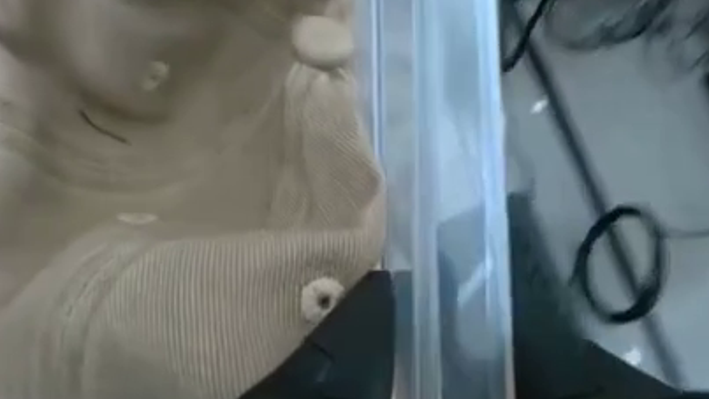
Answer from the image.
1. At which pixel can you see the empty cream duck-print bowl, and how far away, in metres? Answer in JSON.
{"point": null, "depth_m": null}
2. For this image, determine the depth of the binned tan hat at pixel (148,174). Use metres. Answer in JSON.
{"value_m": 0.180}
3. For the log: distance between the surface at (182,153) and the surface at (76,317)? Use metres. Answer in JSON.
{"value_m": 0.068}
